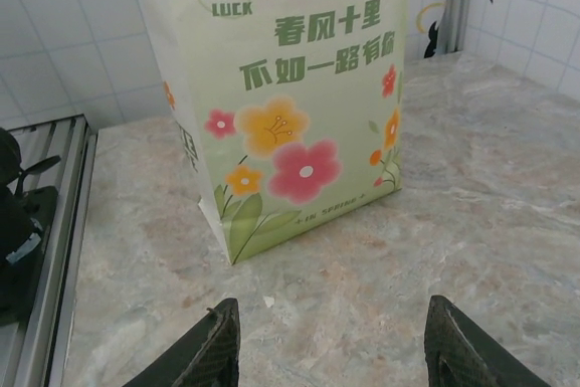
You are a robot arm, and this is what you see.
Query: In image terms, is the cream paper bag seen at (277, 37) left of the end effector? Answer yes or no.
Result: yes
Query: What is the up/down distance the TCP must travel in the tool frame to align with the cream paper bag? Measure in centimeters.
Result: up by 4 cm
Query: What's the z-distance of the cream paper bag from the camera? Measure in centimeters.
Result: 26 cm
